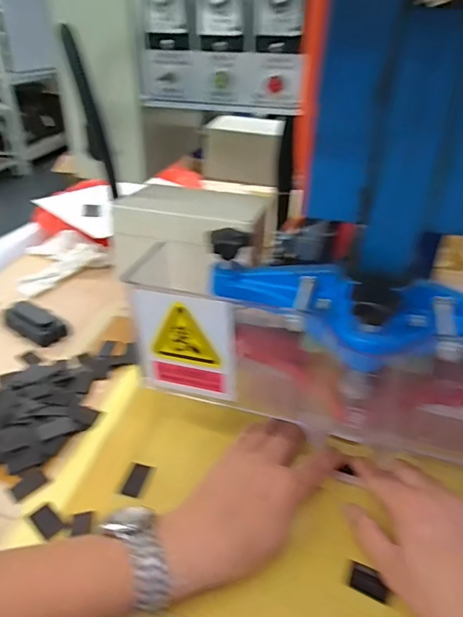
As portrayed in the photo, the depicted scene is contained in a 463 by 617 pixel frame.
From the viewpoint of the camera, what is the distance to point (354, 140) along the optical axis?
0.276 m

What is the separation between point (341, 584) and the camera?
339mm

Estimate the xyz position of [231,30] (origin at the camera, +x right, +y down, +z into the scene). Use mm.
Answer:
(0, -288, 452)

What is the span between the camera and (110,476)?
419 mm

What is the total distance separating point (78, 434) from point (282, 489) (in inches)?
9.12

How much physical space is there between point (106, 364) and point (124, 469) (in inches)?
6.57

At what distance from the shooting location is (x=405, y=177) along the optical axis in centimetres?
27.7

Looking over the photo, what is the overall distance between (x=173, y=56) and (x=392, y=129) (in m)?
0.329

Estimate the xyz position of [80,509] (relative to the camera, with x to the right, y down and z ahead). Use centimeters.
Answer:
(-13.6, 18.1, 39.3)

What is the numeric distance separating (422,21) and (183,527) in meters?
0.357

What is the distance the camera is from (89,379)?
545 mm

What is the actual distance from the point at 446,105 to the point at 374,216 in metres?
0.075

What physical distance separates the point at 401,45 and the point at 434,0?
0.96 inches

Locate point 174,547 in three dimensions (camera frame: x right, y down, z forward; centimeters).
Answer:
(-4.1, 17.1, 31.1)

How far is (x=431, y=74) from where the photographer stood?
0.245 meters

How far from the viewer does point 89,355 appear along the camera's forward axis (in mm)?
577

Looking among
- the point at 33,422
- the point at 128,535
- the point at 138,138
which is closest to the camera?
the point at 128,535

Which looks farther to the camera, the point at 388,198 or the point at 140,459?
the point at 140,459

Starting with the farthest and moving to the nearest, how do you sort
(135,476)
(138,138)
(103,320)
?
(103,320), (138,138), (135,476)

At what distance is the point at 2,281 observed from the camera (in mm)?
730

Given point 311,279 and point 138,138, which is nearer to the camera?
point 311,279

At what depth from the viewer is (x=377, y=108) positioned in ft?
0.859

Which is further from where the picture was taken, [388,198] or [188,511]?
[188,511]
